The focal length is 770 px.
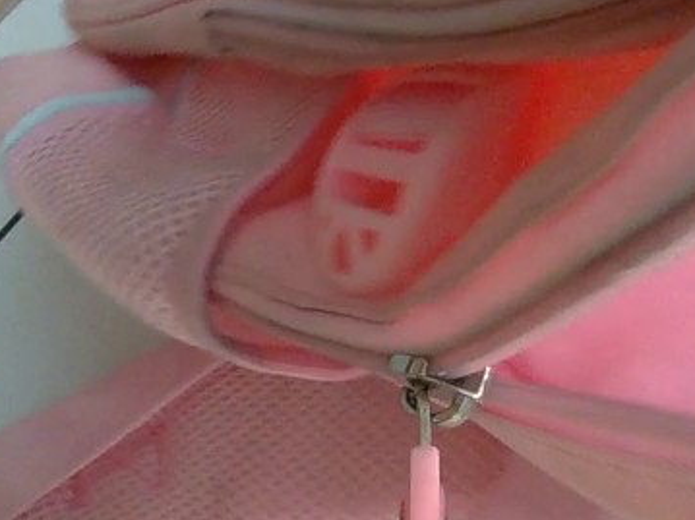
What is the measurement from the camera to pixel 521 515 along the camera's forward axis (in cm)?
18.5

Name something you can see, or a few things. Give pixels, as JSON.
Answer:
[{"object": "metal slider", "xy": [436, 391]}]

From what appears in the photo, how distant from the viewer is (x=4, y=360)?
10.22 inches

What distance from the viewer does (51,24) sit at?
1.162 feet

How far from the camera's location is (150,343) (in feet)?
0.812

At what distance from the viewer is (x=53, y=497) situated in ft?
0.734
